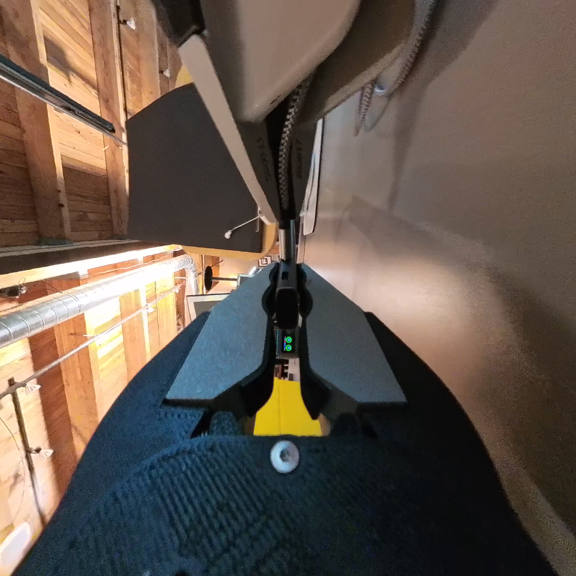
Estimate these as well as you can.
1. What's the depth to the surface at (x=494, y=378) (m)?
0.074 meters
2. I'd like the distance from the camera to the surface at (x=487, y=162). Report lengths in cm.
8.0 centimeters
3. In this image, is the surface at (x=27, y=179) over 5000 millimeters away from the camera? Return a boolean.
False
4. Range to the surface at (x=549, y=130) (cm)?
6.3 centimeters
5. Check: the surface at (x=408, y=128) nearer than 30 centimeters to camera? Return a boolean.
True
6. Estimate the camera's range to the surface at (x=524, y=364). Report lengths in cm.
6.6 centimeters
